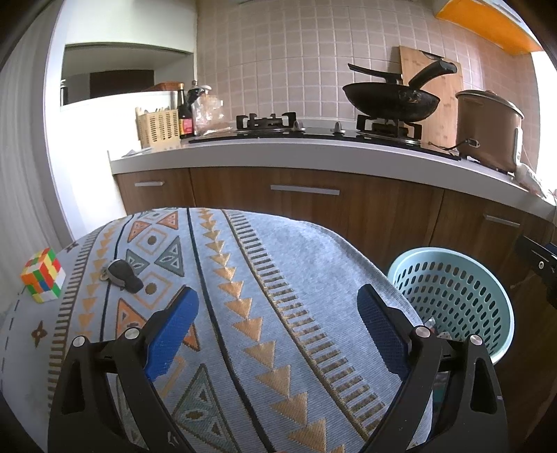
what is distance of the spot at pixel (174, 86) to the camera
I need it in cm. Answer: Estimated at 75.9 cm.
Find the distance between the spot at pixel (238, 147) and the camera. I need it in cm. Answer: Close to 41.8 cm.
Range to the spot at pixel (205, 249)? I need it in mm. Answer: About 271 mm.
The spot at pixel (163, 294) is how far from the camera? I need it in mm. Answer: Depth: 206 mm.
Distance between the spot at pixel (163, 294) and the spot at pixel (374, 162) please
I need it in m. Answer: About 0.386 m apart.
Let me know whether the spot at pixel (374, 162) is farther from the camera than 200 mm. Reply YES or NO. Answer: YES
